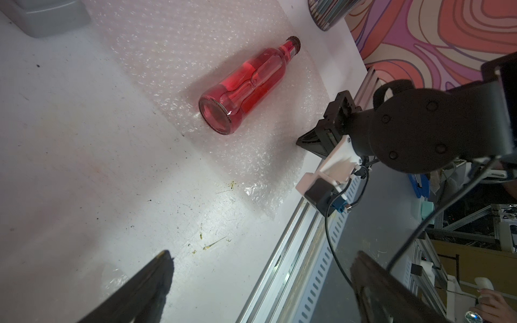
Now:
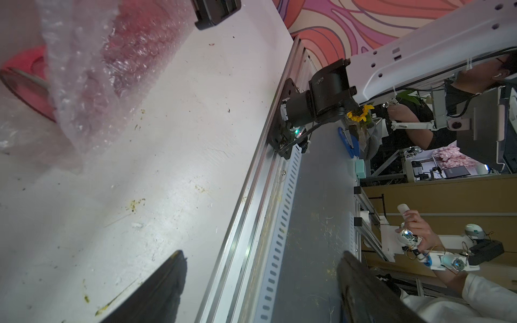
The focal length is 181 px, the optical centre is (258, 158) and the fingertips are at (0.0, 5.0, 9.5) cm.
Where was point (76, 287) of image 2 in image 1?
[197, 226]
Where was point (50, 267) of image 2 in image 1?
[189, 208]
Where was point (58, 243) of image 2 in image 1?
[194, 195]
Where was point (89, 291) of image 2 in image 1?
[202, 232]
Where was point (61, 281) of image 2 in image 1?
[192, 219]
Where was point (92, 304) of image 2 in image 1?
[202, 241]
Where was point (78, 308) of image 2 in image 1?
[196, 240]
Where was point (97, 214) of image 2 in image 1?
[214, 183]
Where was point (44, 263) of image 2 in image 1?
[187, 204]
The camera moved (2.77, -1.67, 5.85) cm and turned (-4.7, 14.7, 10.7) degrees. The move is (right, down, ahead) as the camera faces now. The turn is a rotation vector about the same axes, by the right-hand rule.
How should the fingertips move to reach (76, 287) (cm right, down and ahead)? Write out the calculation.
In image 1: (197, 226)
Lens distortion: small
With the camera's turn undone = (197, 226) rotated by (4.7, -14.7, -10.7) degrees = (157, 232)
Shift in x = 157 - 76 = 81 px
Pixels from centre = 157 - 258 = -101 px
Depth = (focal length · move right - pixels from centre · move ahead) / shift = (181 · 2.77 - (-101) · 5.85) / 81 = (501.37 - (-590.85)) / 81 = 1092.22 / 81 = 13.5 cm
Right of the camera ≈ -13.7 cm
Down from the camera ≈ 9.0 cm
From the fingertips = (right, down, depth) - fingertips = (-13.7, 9.0, 13.5) - (0.0, 5.0, 9.5) = (-13.7, 4.0, 4.0) cm
Would the fingertips close on that exact spot? no
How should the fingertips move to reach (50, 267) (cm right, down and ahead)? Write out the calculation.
In image 1: (189, 208)
Lens distortion: small
With the camera's turn undone = (189, 208) rotated by (4.7, -14.7, -10.7) degrees = (143, 216)
Shift in x = 143 - 50 = 93 px
Pixels from centre = 143 - 258 = -115 px
Depth = (focal length · move right - pixels from centre · move ahead) / shift = (181 · 2.77 - (-115) · 5.85) / 93 = (501.37 - (-672.75)) / 93 = 1174.12 / 93 = 12.6 cm
Right of the camera ≈ -14.6 cm
Down from the camera ≈ 7.1 cm
From the fingertips = (right, down, depth) - fingertips = (-14.6, 7.1, 12.6) - (0.0, 5.0, 9.5) = (-14.6, 2.1, 3.1) cm
Would the fingertips close on that exact spot? no
